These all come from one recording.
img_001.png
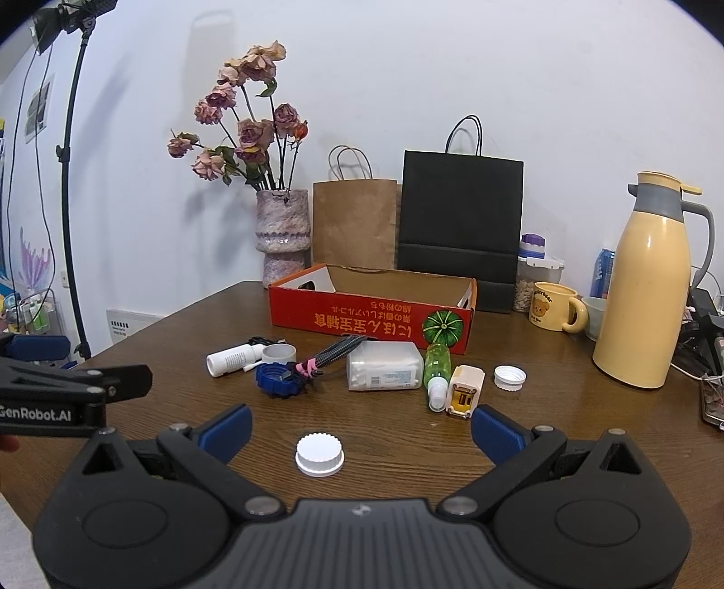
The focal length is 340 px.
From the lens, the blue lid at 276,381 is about 35.5 cm away.
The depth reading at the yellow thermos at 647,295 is 34.3 cm.
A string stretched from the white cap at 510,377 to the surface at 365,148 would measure 64.2 cm.
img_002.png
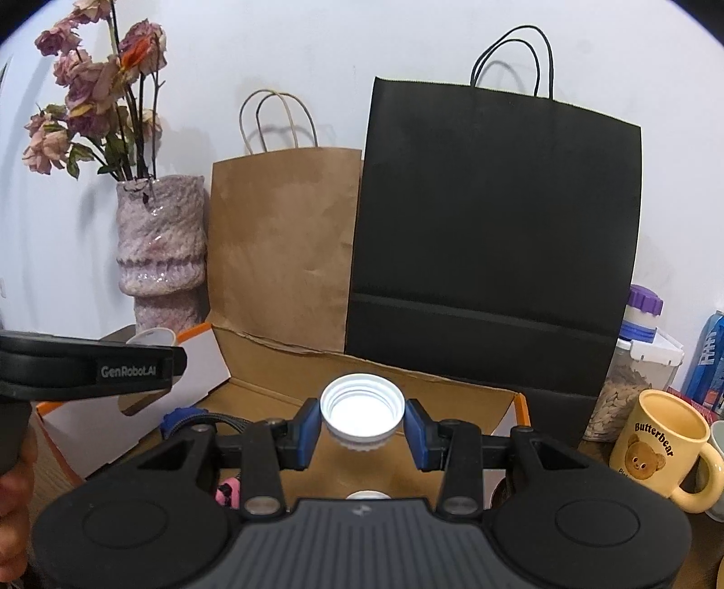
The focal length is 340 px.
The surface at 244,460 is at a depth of 7.4 cm.
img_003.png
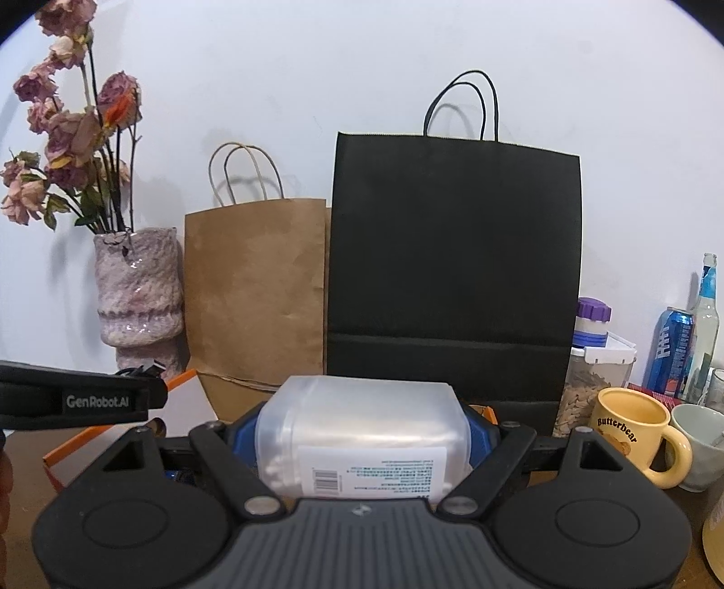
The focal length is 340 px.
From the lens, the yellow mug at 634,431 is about 23.9 cm away.
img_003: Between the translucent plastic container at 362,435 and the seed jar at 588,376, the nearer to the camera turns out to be the translucent plastic container.
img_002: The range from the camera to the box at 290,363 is 33.5 cm.
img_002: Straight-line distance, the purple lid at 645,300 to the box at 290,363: 36.5 cm.
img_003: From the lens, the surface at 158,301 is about 37.4 cm away.
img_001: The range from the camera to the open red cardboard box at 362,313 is 51.0 cm.
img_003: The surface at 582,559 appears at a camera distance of 3.5 cm.
